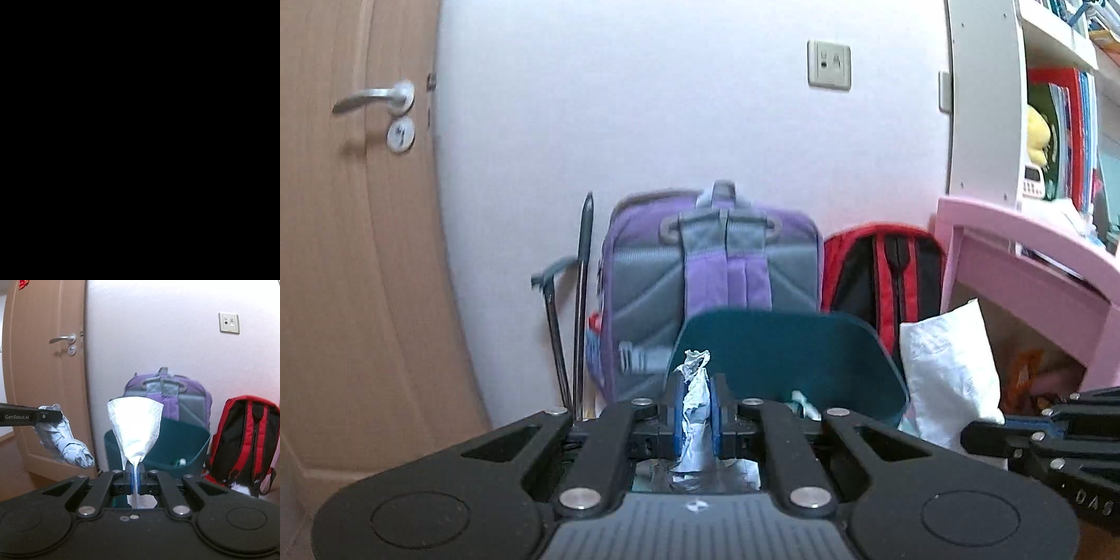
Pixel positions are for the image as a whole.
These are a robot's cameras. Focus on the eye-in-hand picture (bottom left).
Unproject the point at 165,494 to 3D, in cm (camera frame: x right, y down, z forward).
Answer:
(1.2, 3.5, 6.9)

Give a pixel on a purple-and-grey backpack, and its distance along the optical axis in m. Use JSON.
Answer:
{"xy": [167, 400], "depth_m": 0.488}

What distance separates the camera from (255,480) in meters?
0.48

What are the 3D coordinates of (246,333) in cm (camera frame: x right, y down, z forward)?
(42.2, -34.7, 46.0)

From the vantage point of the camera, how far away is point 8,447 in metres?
1.51

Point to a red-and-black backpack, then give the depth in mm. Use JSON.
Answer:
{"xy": [246, 439], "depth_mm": 498}

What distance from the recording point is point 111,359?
76.9 centimetres

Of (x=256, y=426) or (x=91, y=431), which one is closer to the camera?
(x=256, y=426)

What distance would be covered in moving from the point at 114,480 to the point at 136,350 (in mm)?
704

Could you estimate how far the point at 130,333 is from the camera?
2.231 ft

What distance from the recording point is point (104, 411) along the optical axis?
89.7cm

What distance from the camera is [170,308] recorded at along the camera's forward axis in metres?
0.56

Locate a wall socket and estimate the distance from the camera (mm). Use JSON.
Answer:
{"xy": [229, 322], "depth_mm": 478}

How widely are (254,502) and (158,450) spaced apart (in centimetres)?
47.5

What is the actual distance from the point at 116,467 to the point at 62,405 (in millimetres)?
676

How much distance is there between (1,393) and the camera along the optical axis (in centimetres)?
149.4

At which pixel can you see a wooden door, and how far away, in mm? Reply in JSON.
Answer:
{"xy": [45, 376], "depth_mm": 806}

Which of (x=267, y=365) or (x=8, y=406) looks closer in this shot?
(x=8, y=406)

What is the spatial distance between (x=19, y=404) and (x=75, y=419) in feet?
1.69

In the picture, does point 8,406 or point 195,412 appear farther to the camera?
point 195,412

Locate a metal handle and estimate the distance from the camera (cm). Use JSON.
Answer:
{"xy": [63, 338], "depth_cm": 66.1}

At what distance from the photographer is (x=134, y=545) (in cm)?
3.8
